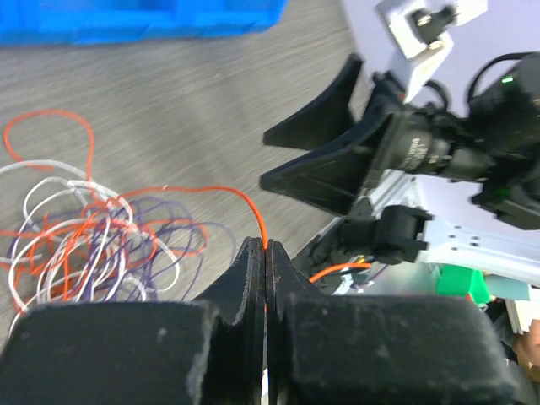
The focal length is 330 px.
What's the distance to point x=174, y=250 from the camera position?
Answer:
About 395 mm.
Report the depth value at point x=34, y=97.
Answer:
It's about 311 mm away.
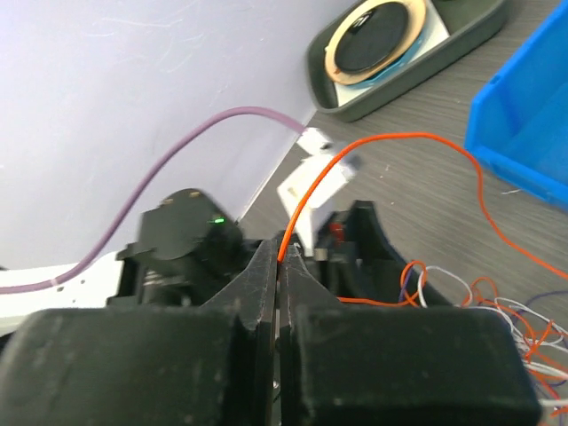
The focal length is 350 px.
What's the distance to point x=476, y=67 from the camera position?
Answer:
About 535 mm.
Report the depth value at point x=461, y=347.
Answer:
It's about 32 mm away.
